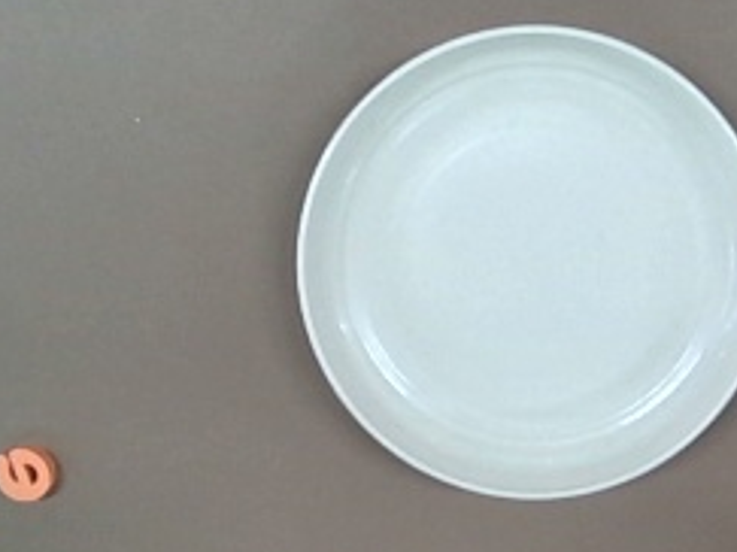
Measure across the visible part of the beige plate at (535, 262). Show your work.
Physical size ~ 20.0 cm
Opposite edges: (533, 25), (533, 498)
Size in the image = 498 - 25 = 473 px
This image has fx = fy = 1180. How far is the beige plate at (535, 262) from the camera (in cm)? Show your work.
Distance = focal length * physical size / size in the image = 1180 * 20.0 / 473 = 49.9 cm
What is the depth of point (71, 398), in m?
0.530
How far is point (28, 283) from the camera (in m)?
0.516
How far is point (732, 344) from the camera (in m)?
0.503
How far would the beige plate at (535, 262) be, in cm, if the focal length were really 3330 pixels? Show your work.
Distance = focal length * physical size / size in the image = 3330 * 20.0 / 473 = 140.8 cm
